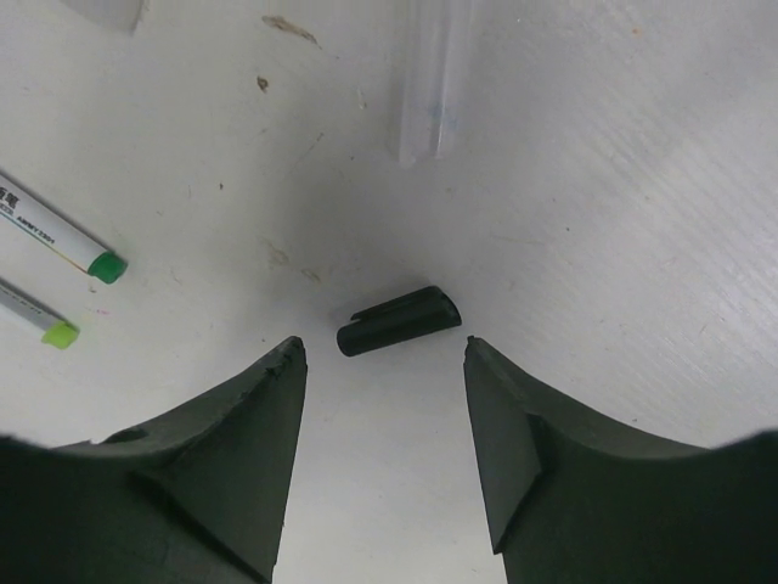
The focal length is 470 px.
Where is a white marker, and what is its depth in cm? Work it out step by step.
Position in the image: (37, 219)
Edge pixels: (47, 245), (64, 220)
Size in the image = √((64 − 47)² + (245 − 220)²) = 30 px
True size ≈ 1.0 cm
Depth = focal length × true size / size in the image = 470 × 1.0 / 30 = 15.7 cm
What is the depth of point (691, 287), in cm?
13.7
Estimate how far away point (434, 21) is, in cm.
11.7
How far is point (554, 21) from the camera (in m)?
0.112
